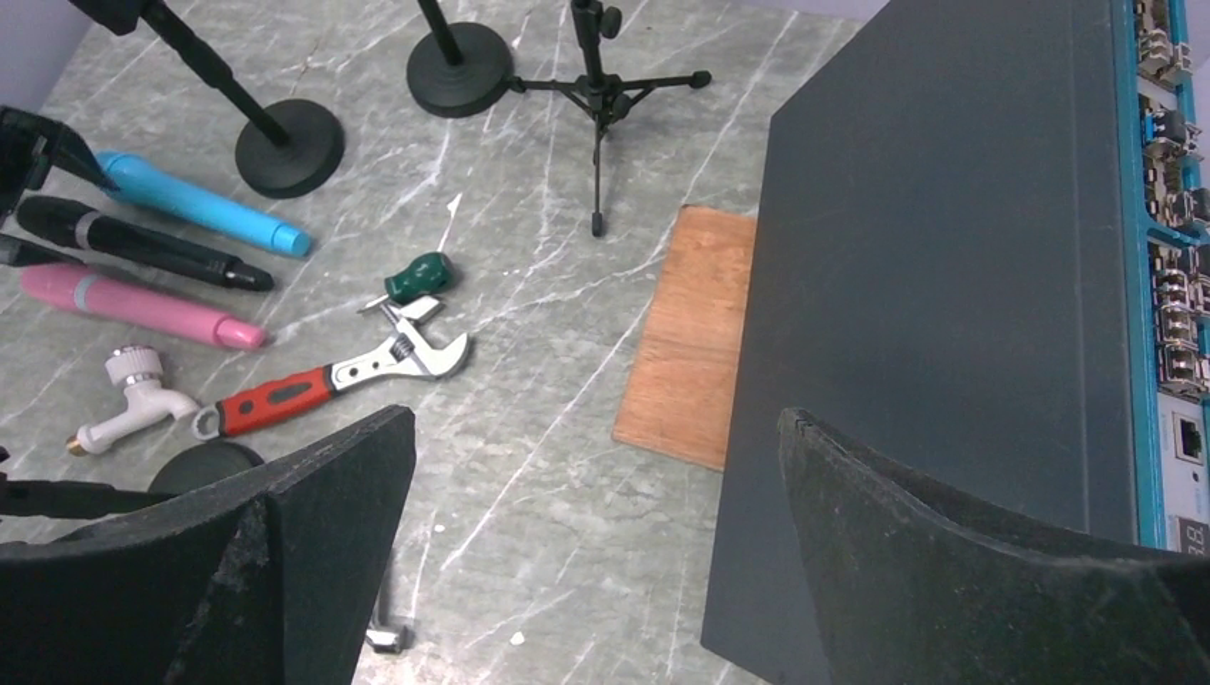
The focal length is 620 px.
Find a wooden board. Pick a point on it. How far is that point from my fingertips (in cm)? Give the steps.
Where the fingertips would meet: pixel (592, 417), depth ≈ 14.9 cm
Wooden board: pixel (692, 336), depth ≈ 52.1 cm
Forward = object depth - fingertip depth = 52.1 - 14.9 = 37.2 cm
Right of the fingertips ≈ 7.0 cm
Down from the fingertips ≈ -2.2 cm
Total distance = √(forward² + right² + down²) = √(37.2² + 7.0² + (-2.2)²) = 37.9 cm
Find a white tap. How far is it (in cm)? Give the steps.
Pixel: (136, 400)
Edges: (109, 356), (138, 429)
Size in the image = √((138 - 109)² + (429 - 356)²) = 79 px
True size ≈ 6.8 cm
Distance from the camera = focal length × true size / size in the image = 620 × 6.8 / 79 = 53.4 cm
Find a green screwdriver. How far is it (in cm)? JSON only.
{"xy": [421, 276], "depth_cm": 54.2}
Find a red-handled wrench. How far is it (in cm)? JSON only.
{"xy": [321, 377], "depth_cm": 53.5}
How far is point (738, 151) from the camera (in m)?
0.583
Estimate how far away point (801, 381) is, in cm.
40.1
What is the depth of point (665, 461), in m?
0.504
